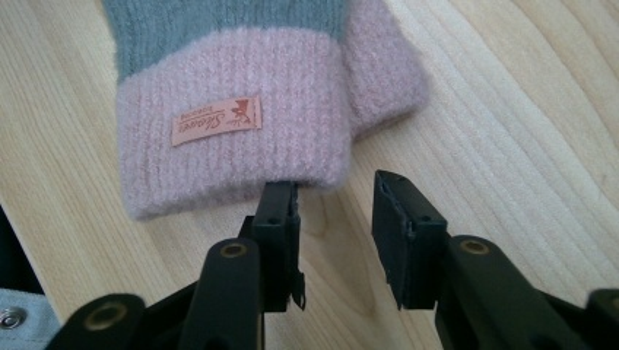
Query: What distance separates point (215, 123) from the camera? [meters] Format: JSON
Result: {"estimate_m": 0.109}
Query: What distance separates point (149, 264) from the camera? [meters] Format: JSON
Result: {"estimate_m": 0.134}
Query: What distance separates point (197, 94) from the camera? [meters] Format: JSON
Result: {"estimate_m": 0.114}
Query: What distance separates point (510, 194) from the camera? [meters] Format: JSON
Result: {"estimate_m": 0.123}
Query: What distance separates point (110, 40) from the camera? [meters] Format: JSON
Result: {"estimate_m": 0.141}
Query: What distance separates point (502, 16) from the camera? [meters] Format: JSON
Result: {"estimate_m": 0.126}
